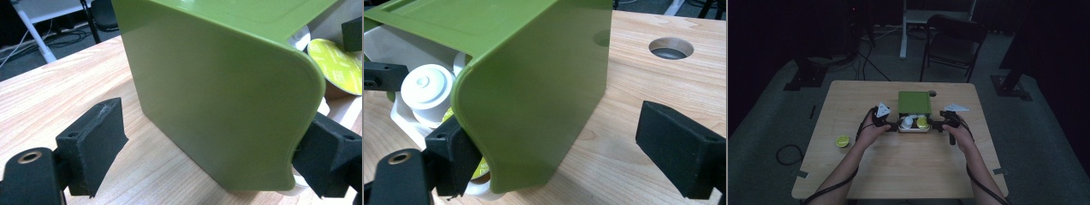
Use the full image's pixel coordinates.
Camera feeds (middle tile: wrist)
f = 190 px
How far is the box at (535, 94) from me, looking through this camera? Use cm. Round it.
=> 9 centimetres.
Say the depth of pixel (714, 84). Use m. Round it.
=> 0.19 metres.
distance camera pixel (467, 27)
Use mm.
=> 81 millimetres.
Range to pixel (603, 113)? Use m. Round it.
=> 0.19 metres.
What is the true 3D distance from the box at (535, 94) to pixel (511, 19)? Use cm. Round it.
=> 4 centimetres.
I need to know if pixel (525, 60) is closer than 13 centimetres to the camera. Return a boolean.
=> True
